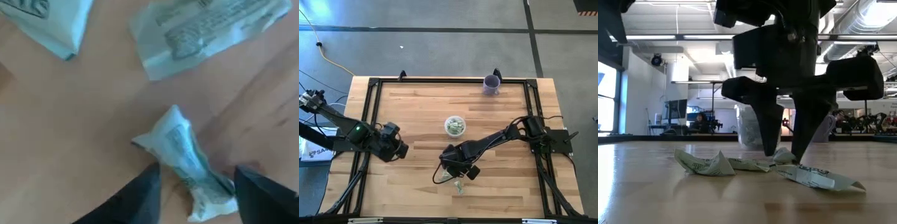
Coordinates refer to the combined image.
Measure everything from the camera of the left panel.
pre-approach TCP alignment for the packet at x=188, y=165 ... 6 millimeters left, then 8 millimeters up
